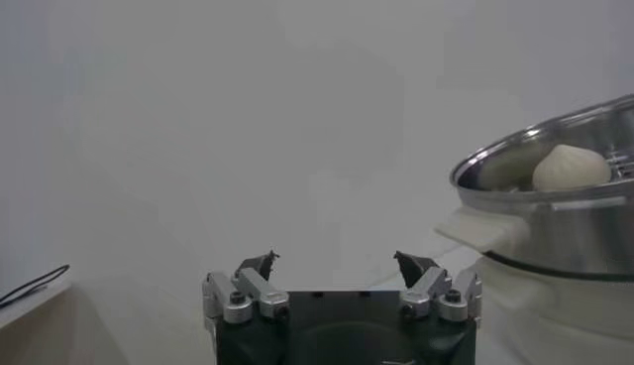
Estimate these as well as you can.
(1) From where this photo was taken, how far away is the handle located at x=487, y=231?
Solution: It's roughly 26.8 cm from the lens.
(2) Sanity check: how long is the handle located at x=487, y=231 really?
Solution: About 7.4 cm, I think.
